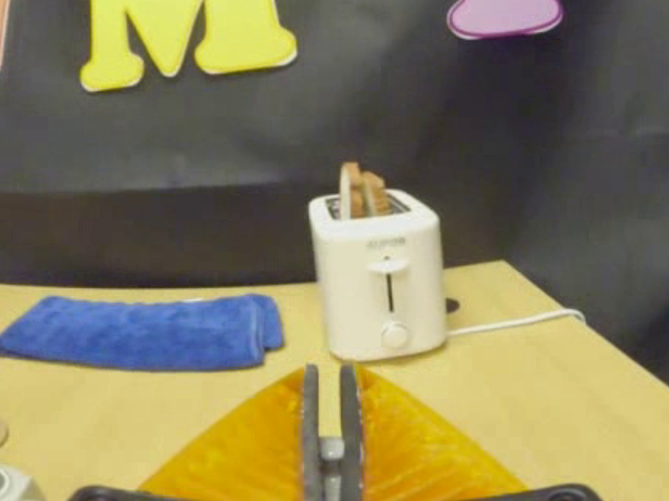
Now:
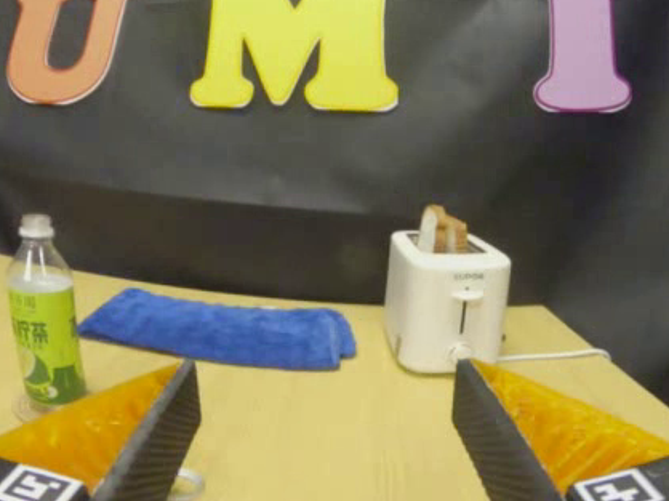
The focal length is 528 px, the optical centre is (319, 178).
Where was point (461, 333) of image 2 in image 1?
[391, 310]
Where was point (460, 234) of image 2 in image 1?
[379, 193]
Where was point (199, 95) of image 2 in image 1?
[89, 79]
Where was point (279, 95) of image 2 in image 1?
[170, 65]
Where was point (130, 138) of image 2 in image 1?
[30, 137]
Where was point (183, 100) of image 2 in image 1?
[75, 87]
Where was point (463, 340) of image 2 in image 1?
[394, 318]
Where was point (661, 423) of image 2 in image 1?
[651, 396]
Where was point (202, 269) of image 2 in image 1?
[126, 265]
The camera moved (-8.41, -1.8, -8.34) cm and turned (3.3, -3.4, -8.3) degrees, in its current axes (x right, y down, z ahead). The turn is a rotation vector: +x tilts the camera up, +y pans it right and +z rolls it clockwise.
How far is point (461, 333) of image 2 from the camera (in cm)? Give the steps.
Same point in image 1: (391, 310)
Lens distortion: too large to triangulate
Depth ≈ 55.4 cm
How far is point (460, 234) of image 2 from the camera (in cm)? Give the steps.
Same point in image 1: (379, 193)
Lens distortion: too large to triangulate
Depth ≈ 64.1 cm
